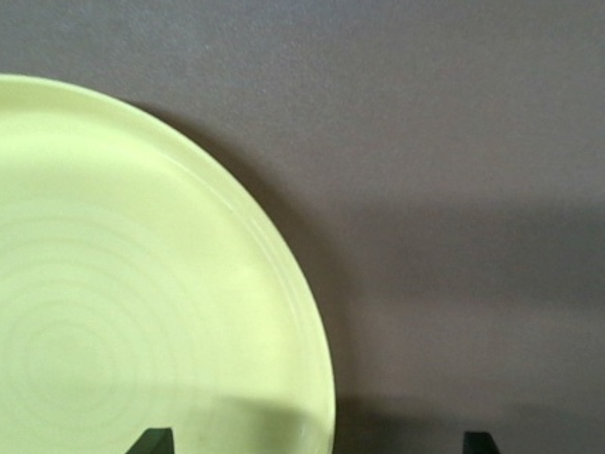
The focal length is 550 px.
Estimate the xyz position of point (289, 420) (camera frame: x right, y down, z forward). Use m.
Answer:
(-0.004, 0.059, 0.166)

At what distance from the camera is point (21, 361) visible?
0.603 ft

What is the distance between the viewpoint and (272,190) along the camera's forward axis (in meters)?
0.166

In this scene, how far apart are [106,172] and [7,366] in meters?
0.073

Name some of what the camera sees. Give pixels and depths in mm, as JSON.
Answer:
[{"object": "plate", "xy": [75, 335], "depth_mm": 179}]

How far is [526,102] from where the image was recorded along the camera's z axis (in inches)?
5.88

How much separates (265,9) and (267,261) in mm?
72

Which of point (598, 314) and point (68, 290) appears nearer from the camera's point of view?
point (598, 314)

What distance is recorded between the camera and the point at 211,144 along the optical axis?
167mm

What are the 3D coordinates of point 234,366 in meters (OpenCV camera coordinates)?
(-0.021, 0.043, 0.169)

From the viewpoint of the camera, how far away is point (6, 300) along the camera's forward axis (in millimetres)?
182

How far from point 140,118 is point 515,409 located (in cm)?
13.8

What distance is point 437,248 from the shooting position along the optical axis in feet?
0.520

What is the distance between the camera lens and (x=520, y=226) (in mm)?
153

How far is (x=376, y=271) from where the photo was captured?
0.162 meters

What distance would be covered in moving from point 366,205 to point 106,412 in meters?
0.106

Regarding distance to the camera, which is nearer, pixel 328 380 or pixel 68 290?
pixel 328 380
